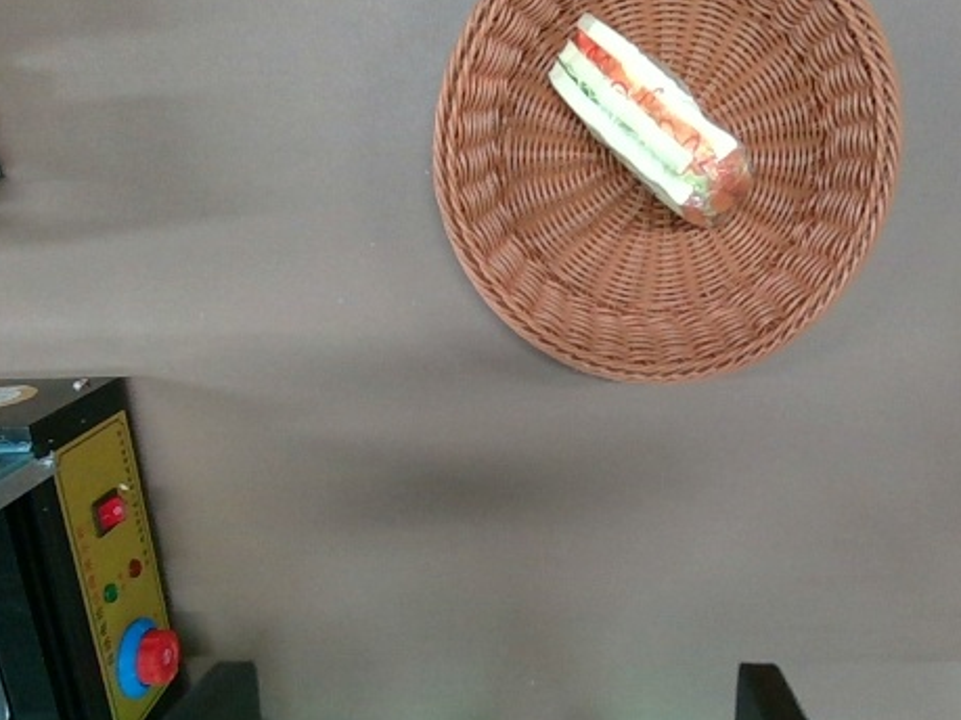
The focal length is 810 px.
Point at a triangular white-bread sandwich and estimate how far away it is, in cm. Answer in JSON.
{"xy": [631, 103], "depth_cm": 47.0}
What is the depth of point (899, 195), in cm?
57.4
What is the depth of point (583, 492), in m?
0.645
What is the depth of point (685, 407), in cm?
62.3
